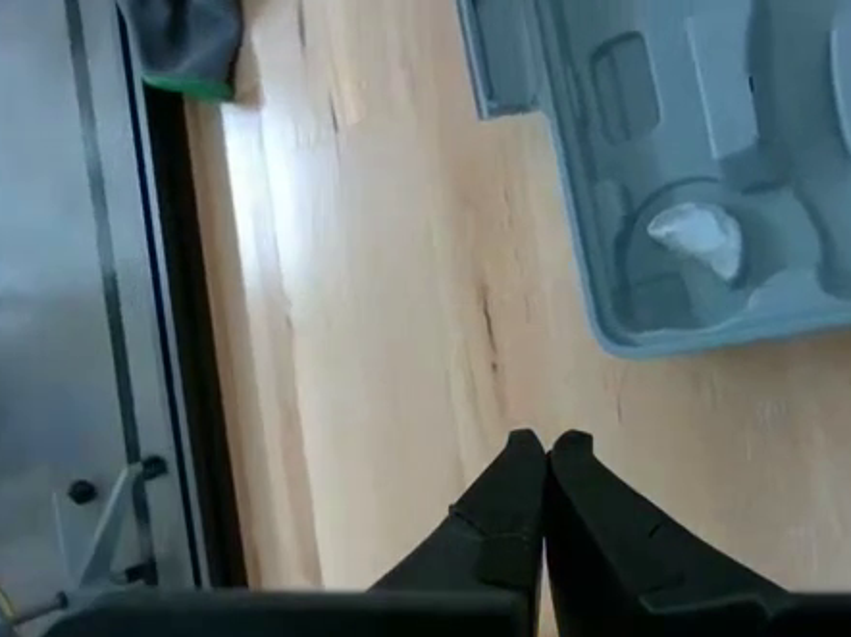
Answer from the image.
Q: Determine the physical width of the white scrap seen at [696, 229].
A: About 0.016m
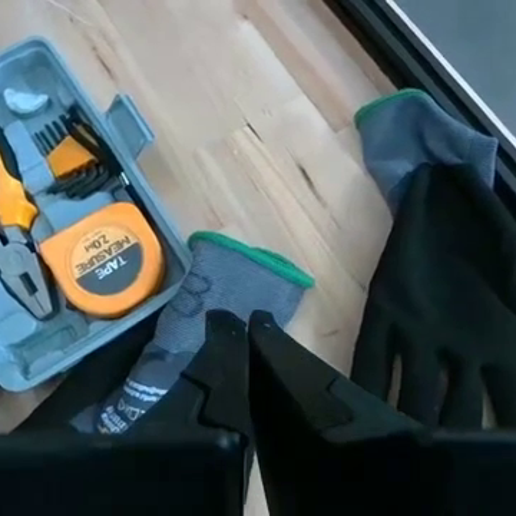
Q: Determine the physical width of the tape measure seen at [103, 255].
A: About 0.057m
